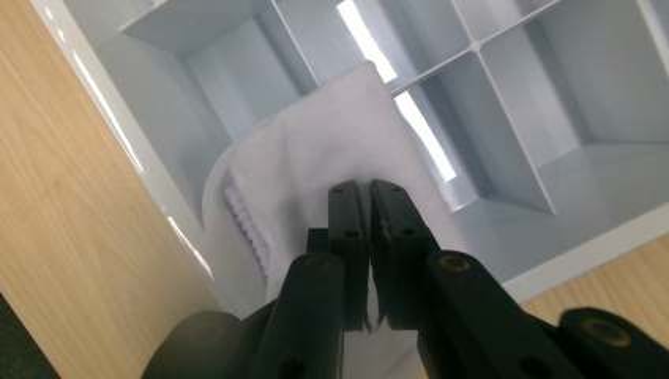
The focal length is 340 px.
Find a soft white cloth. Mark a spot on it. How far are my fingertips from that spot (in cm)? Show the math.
Where the fingertips would meet: pixel (361, 209), depth: about 11.2 cm
Soft white cloth: pixel (338, 138), depth: about 11.0 cm
Forward = object depth - fingertip depth = 11.0 - 11.2 = -0.2 cm
Right of the fingertips: about -0.7 cm
Down from the fingertips: about -2.3 cm
Total distance = sqrt(forward^2 + right^2 + down^2) = sqrt((-0.2)^2 + (-0.7)^2 + (-2.3)^2) = 2.4 cm
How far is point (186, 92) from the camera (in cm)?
16.3
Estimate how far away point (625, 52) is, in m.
0.14
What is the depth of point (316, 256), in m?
0.07
